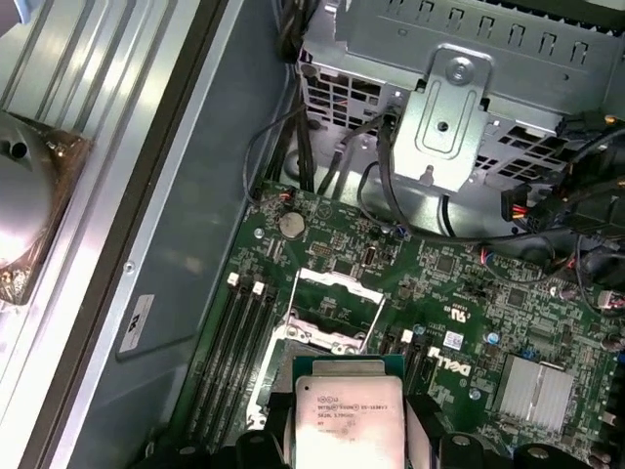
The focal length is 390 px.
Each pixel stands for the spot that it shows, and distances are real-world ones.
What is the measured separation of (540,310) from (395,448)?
0.209 metres

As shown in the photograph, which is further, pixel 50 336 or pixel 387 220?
pixel 50 336

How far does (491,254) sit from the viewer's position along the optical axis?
11.16 inches

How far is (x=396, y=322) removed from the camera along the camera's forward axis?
0.296 meters

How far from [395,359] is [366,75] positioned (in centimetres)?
17.1

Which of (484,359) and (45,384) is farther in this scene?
(45,384)

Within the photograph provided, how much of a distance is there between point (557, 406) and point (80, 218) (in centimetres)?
41.8

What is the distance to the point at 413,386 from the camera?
285 mm

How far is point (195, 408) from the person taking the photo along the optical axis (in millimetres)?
296

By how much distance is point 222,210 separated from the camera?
26.5cm

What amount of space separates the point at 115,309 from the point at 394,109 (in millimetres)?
207

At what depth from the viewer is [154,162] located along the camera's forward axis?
165 mm

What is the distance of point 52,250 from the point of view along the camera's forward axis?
34.7cm

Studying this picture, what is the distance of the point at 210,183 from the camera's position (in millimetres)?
226

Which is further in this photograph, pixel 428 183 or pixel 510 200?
pixel 510 200

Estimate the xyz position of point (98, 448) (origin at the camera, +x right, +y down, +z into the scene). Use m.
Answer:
(-0.117, 0.114, 0.207)

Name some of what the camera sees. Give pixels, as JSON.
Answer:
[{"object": "cpu cover", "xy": [339, 281]}]

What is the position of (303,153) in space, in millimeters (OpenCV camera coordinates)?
(-8, -72, 325)
